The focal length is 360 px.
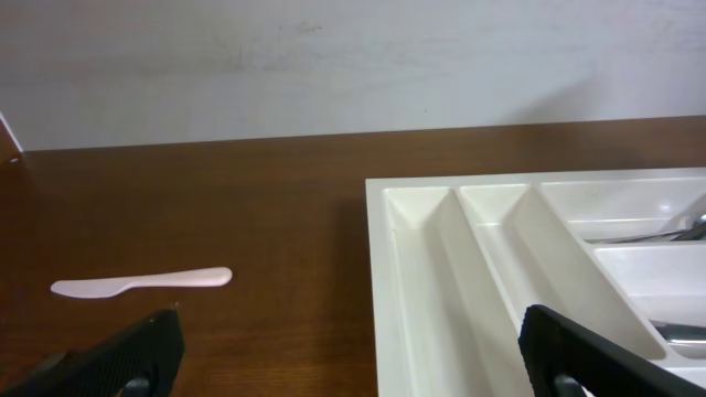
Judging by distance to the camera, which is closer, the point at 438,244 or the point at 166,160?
the point at 438,244

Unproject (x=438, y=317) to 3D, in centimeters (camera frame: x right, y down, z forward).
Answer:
(7.1, 10.0, 30.5)

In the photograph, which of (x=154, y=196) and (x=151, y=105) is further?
(x=151, y=105)

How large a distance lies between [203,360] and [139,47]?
1.598 ft

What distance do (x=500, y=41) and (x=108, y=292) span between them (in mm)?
606

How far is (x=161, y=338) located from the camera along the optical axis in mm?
86

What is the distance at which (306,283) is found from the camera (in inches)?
13.11

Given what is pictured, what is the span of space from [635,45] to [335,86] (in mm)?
482

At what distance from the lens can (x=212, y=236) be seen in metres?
0.397

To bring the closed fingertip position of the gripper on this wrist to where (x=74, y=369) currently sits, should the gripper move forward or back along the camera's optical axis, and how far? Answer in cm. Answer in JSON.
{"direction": "back", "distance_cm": 3.3}

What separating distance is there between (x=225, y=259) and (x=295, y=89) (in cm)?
32.2

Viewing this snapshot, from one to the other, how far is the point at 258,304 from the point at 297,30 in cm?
41.0

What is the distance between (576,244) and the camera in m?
0.282

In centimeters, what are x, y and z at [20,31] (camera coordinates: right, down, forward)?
(-48.6, -24.5, 51.7)

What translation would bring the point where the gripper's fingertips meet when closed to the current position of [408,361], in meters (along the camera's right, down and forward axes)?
(0.042, 0.090, 0.178)

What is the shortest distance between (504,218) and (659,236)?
15.8 cm

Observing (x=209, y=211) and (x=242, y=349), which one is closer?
(x=242, y=349)

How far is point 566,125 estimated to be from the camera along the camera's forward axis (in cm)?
61.2

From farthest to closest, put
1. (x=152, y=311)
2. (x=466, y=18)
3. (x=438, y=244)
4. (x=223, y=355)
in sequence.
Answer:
(x=466, y=18)
(x=438, y=244)
(x=152, y=311)
(x=223, y=355)

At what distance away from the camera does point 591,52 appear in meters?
0.565

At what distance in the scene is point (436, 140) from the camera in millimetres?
582

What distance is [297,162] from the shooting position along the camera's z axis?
53.5 centimetres

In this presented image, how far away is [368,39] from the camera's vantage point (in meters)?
0.544

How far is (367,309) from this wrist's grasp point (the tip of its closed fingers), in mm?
220

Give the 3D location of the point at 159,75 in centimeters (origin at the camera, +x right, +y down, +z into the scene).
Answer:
(-30.6, -19.4, 55.7)

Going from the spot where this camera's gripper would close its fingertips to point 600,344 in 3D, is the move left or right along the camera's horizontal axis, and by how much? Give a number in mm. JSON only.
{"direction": "right", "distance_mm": 49}

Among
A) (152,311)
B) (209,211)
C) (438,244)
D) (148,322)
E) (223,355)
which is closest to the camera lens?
(148,322)
